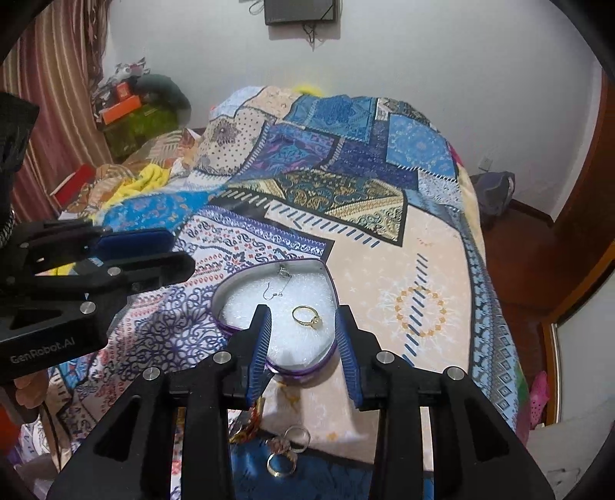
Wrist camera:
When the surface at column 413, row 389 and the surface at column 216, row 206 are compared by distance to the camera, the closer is the surface at column 413, row 389.
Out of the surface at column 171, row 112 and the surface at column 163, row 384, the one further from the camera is the surface at column 171, row 112.
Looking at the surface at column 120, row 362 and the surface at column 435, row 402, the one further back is the surface at column 120, row 362.
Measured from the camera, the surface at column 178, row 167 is 66.2 cm away.
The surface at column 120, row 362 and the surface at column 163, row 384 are 16.3 cm apart.
